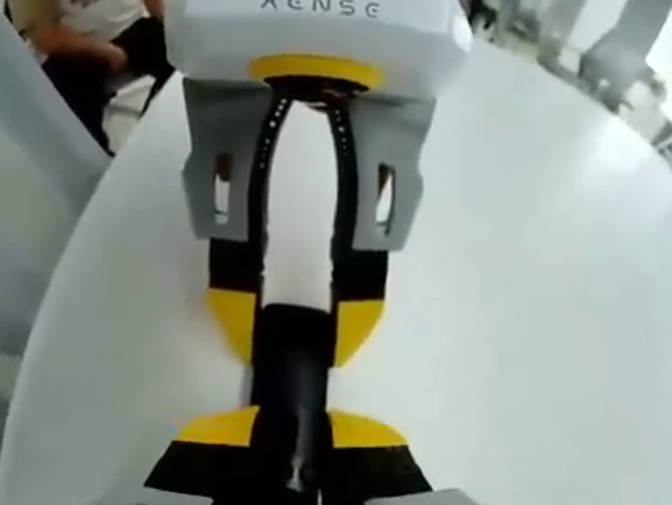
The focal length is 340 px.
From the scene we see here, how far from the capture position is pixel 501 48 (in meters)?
0.513

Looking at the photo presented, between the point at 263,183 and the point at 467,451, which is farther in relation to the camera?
the point at 467,451

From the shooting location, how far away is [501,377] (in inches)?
7.45

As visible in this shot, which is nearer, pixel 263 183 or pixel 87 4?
pixel 263 183

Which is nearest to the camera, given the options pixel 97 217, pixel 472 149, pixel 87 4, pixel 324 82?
pixel 324 82

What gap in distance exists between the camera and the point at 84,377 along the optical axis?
0.136m

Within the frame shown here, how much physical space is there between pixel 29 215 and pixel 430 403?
0.312 meters

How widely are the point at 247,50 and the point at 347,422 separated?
0.329ft

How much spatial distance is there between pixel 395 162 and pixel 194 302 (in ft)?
0.418

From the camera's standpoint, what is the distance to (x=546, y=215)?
27.7 centimetres

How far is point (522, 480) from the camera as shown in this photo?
157 mm

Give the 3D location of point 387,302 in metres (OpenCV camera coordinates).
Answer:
(0.031, 0.029, 0.199)

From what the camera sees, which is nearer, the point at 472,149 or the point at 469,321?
the point at 469,321

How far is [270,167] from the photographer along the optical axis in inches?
4.91

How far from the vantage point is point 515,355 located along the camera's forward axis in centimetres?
19.9

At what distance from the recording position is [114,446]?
4.87 inches

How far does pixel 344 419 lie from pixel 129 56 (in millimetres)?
1064

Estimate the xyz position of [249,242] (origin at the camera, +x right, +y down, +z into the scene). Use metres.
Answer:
(-0.034, -0.004, 0.129)

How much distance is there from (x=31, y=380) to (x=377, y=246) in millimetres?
200

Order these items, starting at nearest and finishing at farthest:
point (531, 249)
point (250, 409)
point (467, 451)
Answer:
point (250, 409) < point (467, 451) < point (531, 249)

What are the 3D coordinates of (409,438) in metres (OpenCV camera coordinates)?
(0.043, 0.100, 0.161)

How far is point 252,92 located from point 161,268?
12.2 centimetres

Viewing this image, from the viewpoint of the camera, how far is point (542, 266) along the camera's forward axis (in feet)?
0.800
